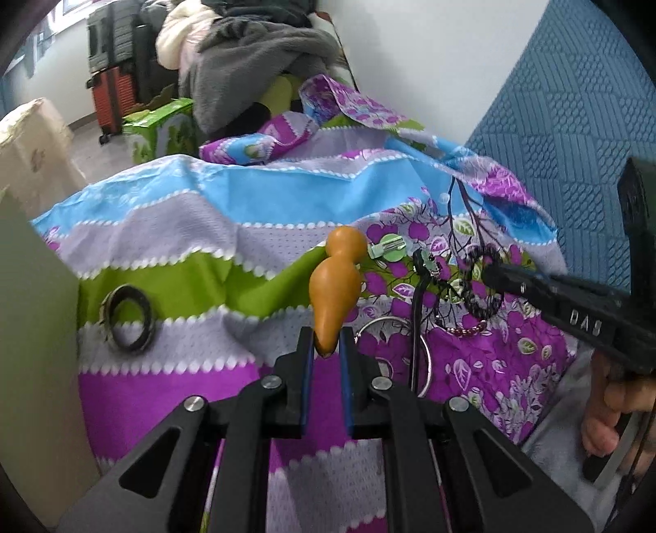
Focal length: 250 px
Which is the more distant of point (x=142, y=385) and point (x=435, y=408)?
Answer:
point (x=142, y=385)
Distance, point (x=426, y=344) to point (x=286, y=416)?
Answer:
roughly 13cm
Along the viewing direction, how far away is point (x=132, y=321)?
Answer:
roughly 13cm
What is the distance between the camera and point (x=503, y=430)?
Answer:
roughly 13cm
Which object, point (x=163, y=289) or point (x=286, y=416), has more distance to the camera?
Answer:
point (x=163, y=289)
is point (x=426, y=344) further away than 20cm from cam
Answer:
nope
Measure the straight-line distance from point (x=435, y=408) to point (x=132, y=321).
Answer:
roughly 17cm
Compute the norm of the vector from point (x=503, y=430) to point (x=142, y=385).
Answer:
roughly 27cm
